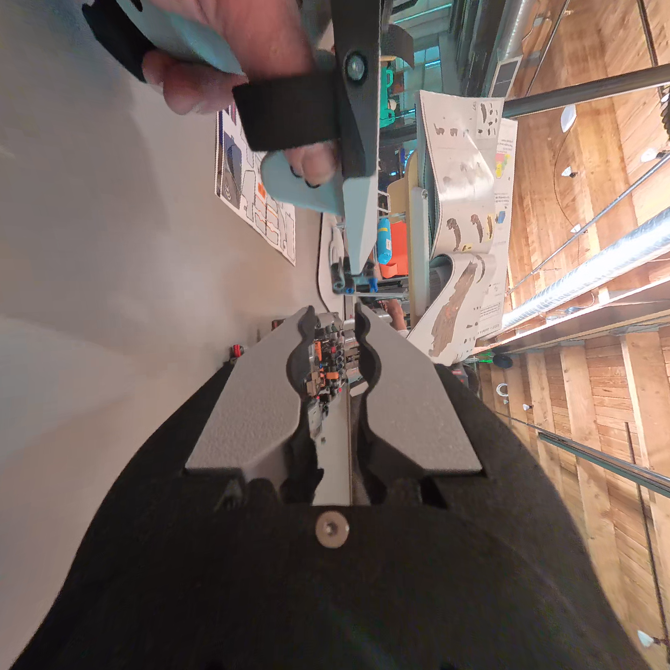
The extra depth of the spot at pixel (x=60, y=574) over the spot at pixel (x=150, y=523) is 57 mm.
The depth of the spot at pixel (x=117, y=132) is 143 mm.
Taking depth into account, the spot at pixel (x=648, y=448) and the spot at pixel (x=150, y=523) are 4259 mm apart.
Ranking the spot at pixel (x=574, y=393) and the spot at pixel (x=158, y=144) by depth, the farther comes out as the spot at pixel (x=574, y=393).
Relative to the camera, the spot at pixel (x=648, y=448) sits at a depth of 2755 mm.
